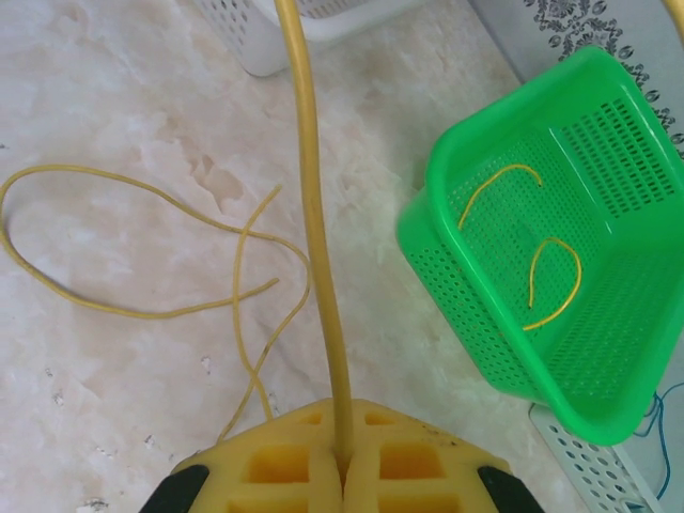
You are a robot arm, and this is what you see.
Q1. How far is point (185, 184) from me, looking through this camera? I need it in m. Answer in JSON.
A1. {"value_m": 0.294}

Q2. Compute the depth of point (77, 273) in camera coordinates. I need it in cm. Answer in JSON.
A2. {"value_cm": 24.9}

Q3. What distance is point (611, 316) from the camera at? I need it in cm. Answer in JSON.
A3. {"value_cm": 41.7}

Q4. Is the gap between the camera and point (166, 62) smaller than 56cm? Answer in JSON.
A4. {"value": true}

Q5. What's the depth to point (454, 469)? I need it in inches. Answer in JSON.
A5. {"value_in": 2.5}

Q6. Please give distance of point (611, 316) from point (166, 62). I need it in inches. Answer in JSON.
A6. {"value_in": 18.2}

